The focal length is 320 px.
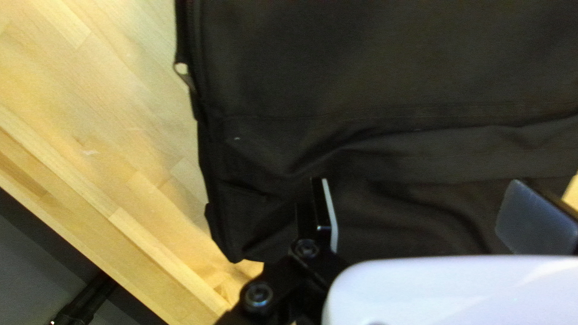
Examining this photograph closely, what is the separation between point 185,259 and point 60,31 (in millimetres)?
301

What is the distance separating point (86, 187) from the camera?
15.70 inches

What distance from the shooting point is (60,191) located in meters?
0.404

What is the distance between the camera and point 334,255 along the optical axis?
10.2 centimetres

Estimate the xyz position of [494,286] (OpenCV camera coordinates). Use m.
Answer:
(0.048, 0.027, 0.073)

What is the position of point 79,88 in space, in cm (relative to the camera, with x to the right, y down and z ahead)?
(-23.2, -9.0, 35.4)

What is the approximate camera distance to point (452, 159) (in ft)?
0.943

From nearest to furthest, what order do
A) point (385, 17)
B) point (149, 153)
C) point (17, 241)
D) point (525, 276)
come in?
point (525, 276) → point (385, 17) → point (149, 153) → point (17, 241)

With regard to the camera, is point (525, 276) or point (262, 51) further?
point (262, 51)

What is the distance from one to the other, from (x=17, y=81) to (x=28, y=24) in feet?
0.215

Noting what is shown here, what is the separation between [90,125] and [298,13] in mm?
273

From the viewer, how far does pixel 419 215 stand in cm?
30.9

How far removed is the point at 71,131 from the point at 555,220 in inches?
17.39

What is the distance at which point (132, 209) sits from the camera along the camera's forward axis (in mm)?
405

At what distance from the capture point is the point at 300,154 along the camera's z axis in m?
0.296

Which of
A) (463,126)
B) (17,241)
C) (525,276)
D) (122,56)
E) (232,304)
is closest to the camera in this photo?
(525,276)

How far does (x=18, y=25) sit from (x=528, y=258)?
1.524 ft

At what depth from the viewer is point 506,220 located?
0.147 m

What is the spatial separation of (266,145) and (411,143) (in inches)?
5.13

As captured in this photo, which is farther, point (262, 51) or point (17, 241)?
point (17, 241)

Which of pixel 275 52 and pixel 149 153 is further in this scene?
pixel 149 153

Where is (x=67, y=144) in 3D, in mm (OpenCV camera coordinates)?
(-263, -29, 380)

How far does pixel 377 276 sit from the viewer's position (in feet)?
0.251
